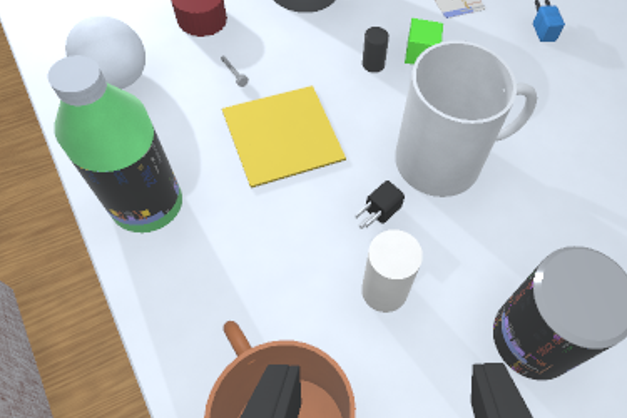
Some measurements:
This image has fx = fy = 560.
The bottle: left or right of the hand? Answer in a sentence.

I'm going with left.

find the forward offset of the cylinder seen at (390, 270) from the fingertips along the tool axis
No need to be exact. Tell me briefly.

Still 11in.

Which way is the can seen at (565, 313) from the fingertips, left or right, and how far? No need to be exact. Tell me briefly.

Approximately 5in to the right.

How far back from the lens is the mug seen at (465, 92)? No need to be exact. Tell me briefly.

20in or so.

